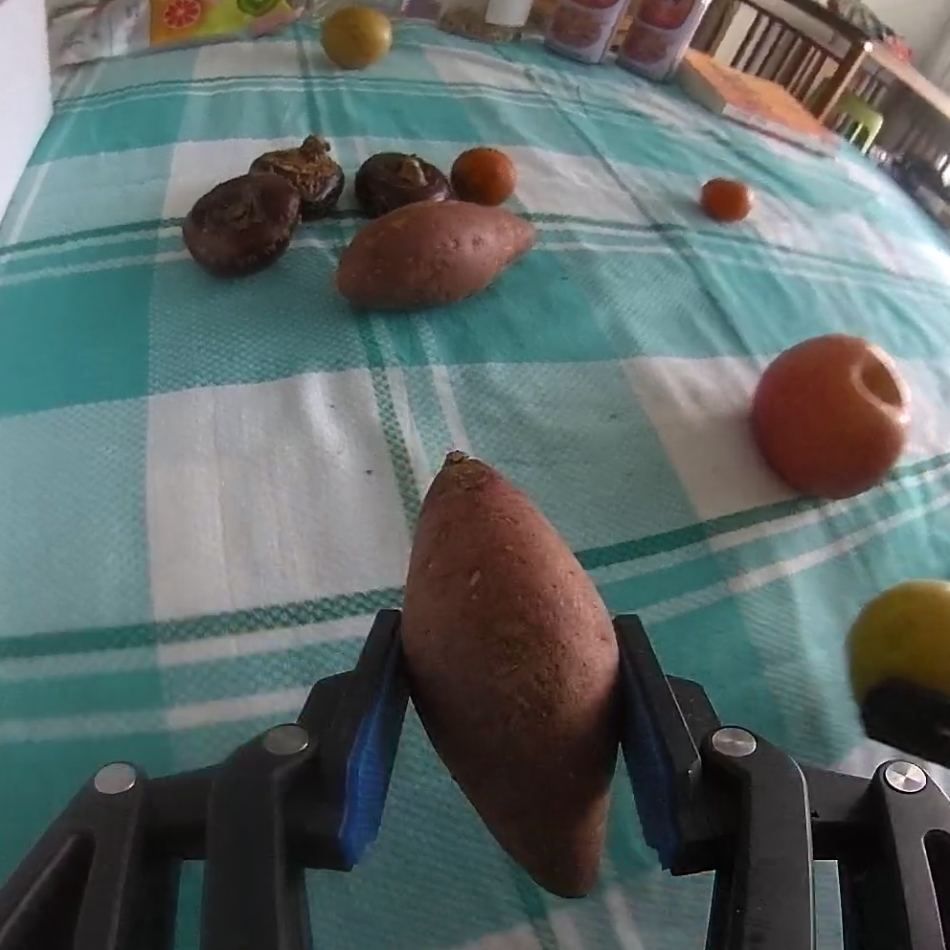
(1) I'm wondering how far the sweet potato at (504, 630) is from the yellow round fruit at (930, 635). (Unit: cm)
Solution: 12.6 cm
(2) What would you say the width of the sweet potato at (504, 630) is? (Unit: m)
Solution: 0.037 m
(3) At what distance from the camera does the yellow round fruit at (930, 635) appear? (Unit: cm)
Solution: 13.0 cm
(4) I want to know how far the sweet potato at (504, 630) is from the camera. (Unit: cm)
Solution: 9.5 cm
